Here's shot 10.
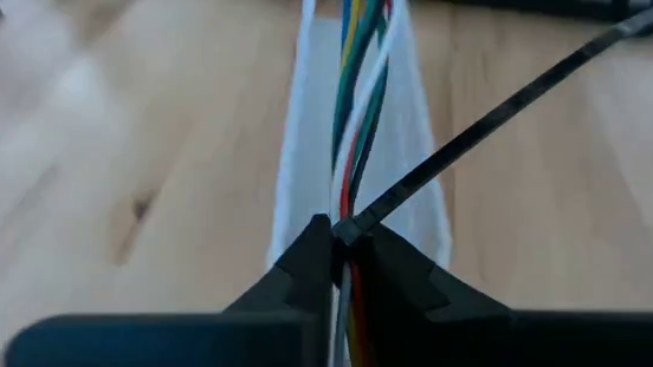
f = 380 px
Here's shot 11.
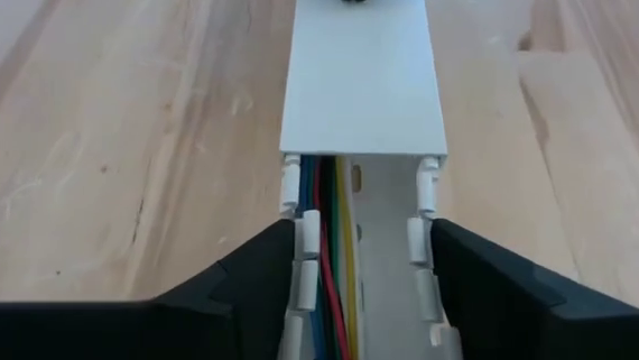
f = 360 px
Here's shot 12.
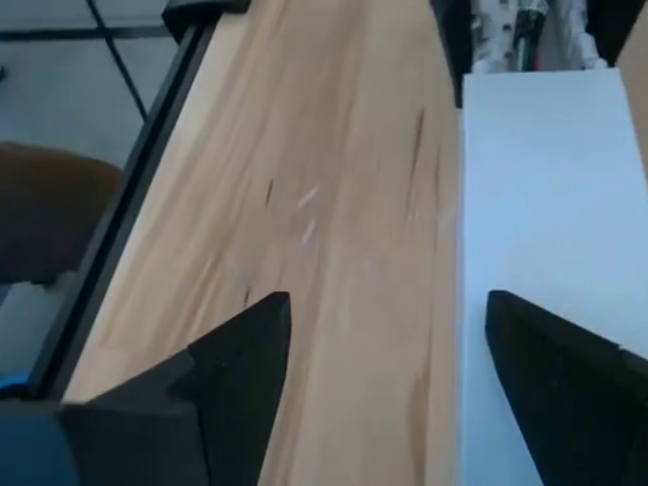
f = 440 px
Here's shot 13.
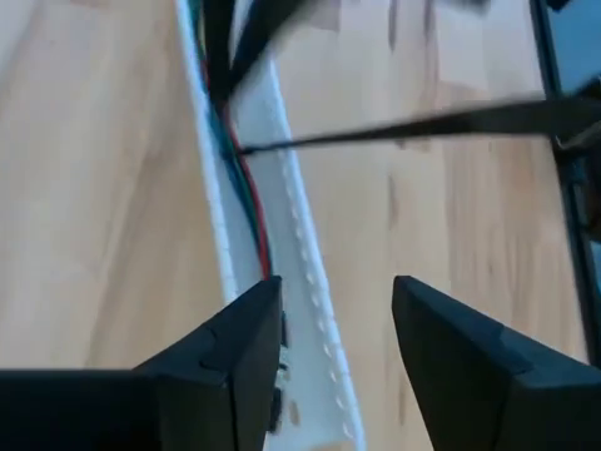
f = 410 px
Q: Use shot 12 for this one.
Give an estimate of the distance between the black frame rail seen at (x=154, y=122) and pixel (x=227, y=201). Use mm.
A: about 75 mm
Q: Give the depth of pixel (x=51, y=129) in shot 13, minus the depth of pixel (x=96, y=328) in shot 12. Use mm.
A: 63 mm
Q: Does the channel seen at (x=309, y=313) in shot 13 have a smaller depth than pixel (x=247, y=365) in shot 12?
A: no
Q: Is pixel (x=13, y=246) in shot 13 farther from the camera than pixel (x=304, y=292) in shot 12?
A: yes
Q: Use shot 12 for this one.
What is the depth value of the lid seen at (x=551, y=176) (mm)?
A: about 120 mm
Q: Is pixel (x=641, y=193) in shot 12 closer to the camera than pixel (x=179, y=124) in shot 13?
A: yes
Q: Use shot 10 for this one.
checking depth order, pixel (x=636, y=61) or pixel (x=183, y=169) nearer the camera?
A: pixel (x=183, y=169)
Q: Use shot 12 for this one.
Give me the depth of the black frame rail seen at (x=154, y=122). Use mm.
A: about 245 mm
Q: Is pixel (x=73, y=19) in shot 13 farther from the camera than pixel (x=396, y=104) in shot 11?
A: yes
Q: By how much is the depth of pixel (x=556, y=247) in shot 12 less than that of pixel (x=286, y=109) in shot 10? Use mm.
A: 95 mm
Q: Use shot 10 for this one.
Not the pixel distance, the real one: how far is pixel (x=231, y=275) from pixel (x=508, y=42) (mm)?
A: about 227 mm
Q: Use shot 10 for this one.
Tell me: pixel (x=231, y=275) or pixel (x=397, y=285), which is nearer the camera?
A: pixel (x=397, y=285)
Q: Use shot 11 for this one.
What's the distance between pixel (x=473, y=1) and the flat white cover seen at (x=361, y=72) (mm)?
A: about 142 mm
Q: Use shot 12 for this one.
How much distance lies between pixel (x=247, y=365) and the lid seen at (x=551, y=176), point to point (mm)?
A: about 98 mm
